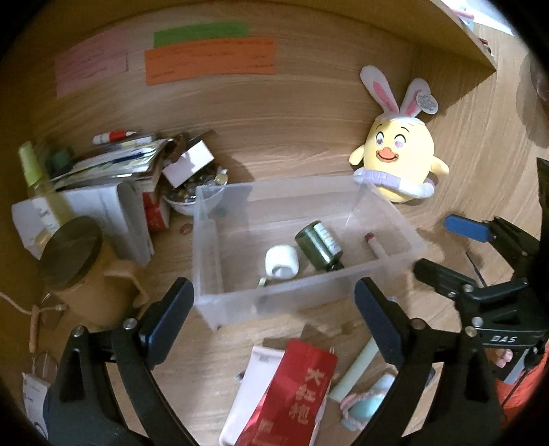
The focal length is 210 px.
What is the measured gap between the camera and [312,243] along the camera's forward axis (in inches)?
9.65

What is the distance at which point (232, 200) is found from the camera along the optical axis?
0.937 ft

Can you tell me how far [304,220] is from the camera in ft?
1.119

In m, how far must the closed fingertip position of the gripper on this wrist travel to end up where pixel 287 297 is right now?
0.066

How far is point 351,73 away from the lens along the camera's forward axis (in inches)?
12.26

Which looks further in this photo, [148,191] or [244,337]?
[148,191]

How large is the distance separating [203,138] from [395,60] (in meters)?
0.435

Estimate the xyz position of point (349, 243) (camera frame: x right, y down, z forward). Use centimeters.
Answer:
(11.6, 3.3, 30.9)

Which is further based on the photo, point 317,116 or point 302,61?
point 317,116

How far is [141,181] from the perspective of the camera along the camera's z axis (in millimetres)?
231

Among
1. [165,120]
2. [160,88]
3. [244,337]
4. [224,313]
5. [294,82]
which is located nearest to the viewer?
[224,313]

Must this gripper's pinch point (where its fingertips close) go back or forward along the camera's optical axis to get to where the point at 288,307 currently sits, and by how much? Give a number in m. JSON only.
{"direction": "forward", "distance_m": 0.079}

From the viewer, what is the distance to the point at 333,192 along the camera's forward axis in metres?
0.323

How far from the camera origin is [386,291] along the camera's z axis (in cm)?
24.5

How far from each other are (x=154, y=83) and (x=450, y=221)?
42.8 centimetres

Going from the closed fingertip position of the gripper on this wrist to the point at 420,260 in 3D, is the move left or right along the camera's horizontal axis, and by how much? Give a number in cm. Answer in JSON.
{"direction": "right", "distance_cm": 10.8}

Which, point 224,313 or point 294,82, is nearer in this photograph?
point 224,313

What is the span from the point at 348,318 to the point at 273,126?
1.071 feet

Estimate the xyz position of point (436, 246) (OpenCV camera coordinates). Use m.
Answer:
(0.304, 0.045, 0.308)

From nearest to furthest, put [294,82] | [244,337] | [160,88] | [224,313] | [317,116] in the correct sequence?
[224,313], [244,337], [160,88], [294,82], [317,116]

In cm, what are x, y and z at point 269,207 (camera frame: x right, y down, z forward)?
(-0.8, -2.2, 31.0)

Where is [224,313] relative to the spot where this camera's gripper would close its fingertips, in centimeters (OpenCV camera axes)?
(-4.6, 4.9, 4.8)

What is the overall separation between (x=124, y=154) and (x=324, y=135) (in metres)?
0.355

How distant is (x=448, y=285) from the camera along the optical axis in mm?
100

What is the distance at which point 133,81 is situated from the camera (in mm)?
214

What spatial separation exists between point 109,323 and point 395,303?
259 mm

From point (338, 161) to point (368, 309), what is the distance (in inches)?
16.12
